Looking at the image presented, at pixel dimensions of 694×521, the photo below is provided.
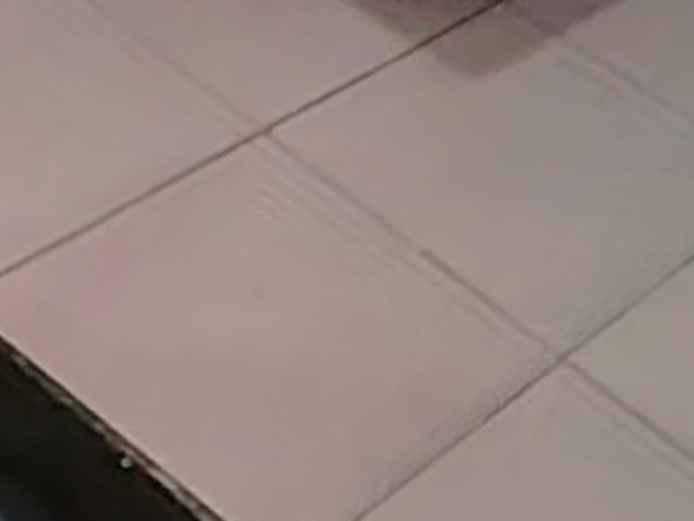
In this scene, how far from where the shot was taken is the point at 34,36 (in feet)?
6.224

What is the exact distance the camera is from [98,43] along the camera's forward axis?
184.8 cm

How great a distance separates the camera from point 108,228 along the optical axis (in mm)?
1870

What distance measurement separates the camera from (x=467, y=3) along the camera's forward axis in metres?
1.875

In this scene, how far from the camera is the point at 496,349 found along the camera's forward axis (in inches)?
62.56

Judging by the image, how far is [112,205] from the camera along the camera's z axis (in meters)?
1.873

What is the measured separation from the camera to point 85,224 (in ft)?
6.214

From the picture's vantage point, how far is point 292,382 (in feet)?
5.844

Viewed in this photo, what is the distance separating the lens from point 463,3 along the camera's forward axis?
1.858m
